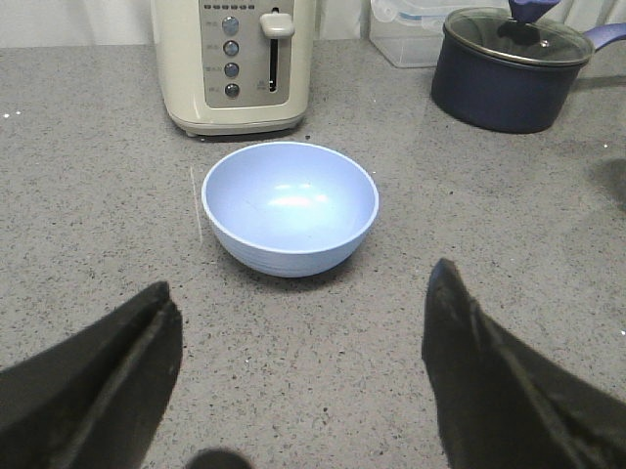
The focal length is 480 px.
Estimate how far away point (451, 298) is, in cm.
11.0
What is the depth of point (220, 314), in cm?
34.0
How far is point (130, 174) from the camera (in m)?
0.450
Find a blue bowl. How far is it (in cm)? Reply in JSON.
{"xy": [291, 205], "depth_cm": 41.5}
